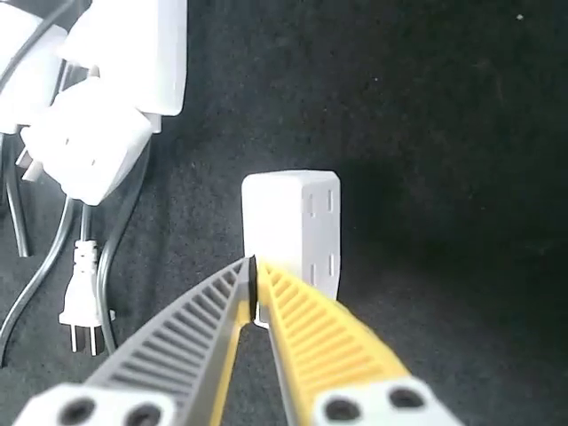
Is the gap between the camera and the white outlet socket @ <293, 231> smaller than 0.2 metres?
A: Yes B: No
A

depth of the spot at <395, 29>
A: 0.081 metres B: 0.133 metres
B

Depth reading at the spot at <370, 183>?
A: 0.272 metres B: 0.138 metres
B

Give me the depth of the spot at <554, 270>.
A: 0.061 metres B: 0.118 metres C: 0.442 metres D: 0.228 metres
B

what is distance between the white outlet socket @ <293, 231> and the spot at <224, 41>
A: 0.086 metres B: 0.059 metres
A

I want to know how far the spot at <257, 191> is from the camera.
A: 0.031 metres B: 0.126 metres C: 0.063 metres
B

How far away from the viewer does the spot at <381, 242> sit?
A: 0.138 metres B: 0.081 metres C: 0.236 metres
A

